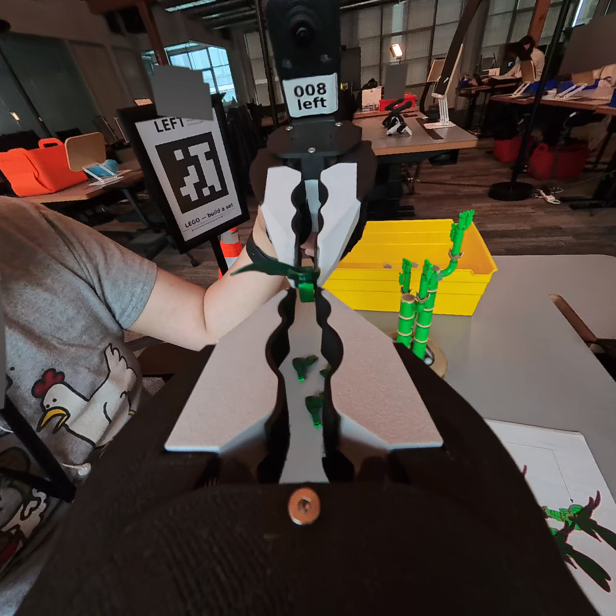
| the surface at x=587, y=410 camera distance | 33.7 centimeters |
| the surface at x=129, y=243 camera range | 293.6 centimeters |
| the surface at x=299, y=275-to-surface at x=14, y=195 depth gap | 211.3 centimeters |
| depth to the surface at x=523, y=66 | 330.8 centimeters |
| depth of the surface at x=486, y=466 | 5.9 centimeters |
